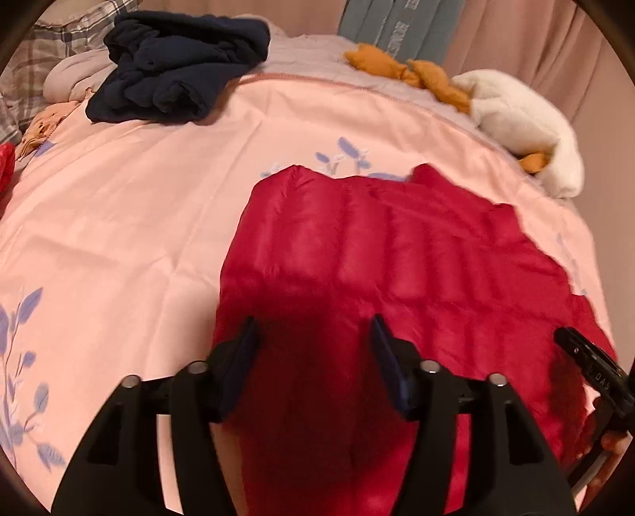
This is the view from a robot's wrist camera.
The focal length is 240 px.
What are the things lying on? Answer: A bed with pink floral bedding.
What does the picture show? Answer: Black gripper fingers reach over a red quilted garment on a pink bed, with a folded dark garment and a white and mustard soft item farther back.
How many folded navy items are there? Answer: There is one folded navy item.
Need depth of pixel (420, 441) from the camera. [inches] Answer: About 1.7 inches
